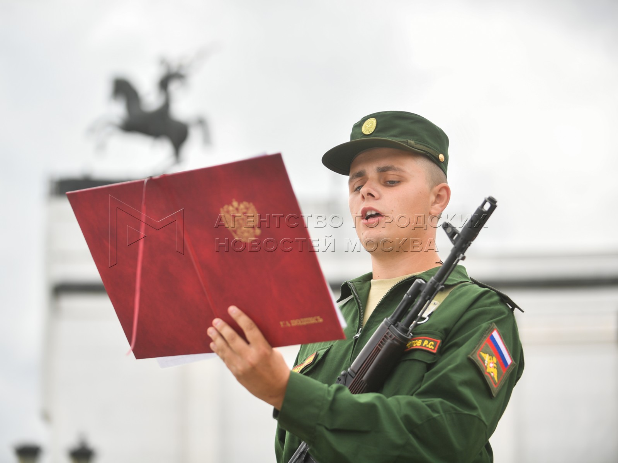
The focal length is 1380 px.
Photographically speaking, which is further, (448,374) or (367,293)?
(367,293)

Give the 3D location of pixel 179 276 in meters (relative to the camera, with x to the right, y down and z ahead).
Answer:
(-0.37, 0.13, 3.94)

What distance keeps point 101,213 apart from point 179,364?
517mm

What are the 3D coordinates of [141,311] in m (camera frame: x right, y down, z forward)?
(-0.51, 0.24, 4.19)

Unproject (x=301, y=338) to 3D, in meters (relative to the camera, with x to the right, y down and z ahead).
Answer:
(-0.02, 0.29, 3.74)

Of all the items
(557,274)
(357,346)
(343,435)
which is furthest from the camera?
(557,274)

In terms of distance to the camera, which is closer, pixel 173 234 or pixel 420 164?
pixel 173 234

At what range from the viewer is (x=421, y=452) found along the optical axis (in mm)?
3668

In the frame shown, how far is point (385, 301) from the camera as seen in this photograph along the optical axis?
4869 millimetres

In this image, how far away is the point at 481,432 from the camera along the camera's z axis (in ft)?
12.7

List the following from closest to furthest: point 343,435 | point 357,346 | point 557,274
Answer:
point 343,435, point 357,346, point 557,274

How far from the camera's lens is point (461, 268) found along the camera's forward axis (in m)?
4.99

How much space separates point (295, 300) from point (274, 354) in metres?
0.18

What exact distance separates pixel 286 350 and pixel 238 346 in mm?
17442

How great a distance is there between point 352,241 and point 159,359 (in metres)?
17.7

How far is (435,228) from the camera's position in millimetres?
5449

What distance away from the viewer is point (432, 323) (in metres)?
4.32

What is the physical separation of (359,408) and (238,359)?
0.35 m

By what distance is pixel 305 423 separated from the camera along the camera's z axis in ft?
11.9

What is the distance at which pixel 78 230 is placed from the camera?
2408cm

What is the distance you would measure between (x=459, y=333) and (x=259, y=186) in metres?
1.06

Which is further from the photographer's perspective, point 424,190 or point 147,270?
point 424,190

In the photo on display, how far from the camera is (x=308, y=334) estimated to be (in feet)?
12.2
